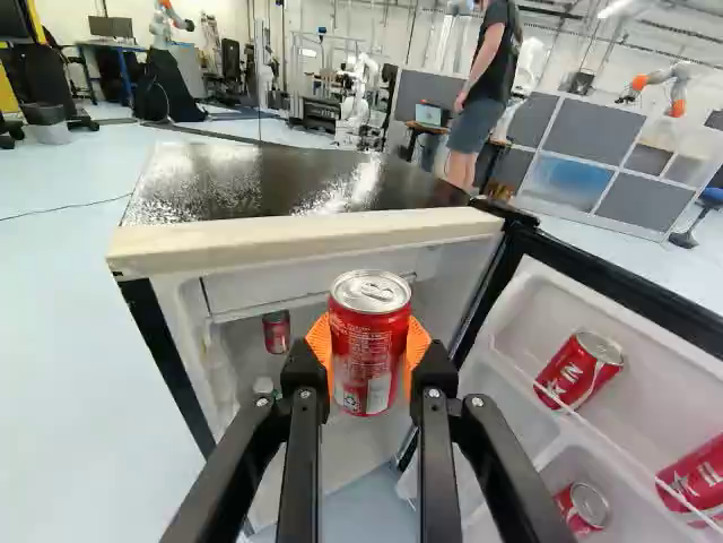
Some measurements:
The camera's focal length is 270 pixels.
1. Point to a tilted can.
581,370
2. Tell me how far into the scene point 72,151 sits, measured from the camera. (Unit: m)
2.707 metres.
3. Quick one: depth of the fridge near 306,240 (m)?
0.265 metres.
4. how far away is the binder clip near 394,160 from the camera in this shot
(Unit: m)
Not found.
